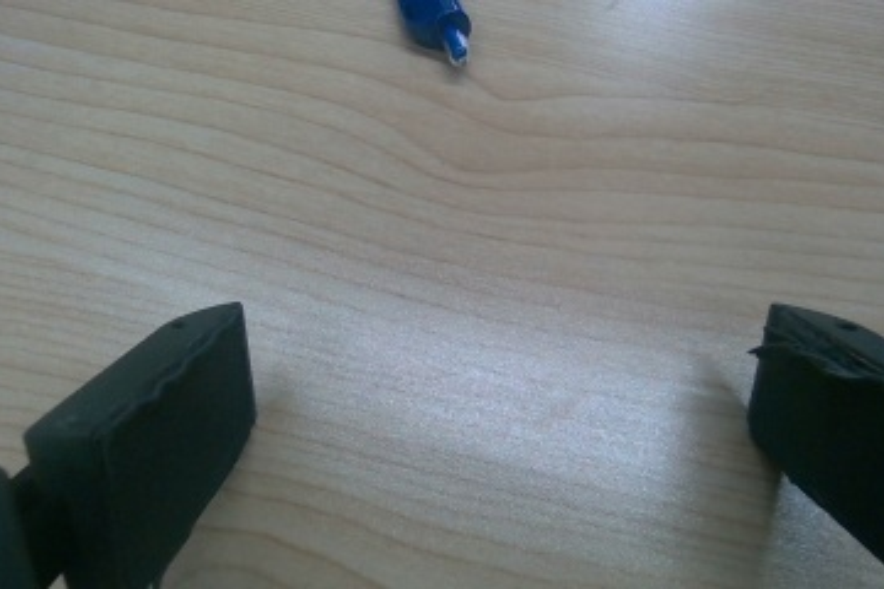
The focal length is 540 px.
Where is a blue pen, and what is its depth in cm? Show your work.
Pixel: (448, 25)
Opposite edges: (411, 33), (470, 33)
Apparent span = 470 - 411 = 59 px
Physical span: about 1.6 cm
Depth = focal length * physical span / apparent span = 540 * 1.6 / 59 = 14.6 cm
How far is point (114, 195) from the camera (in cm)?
12.3
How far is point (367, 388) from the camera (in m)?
0.104
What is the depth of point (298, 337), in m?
0.108
